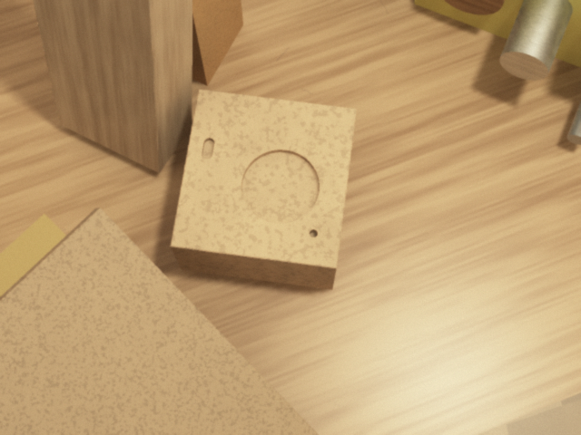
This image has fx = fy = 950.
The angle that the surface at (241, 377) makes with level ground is 24 deg.
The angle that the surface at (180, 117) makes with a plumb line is 0 deg.
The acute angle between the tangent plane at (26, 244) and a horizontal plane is 0 deg.
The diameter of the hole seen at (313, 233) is 0.5 cm.
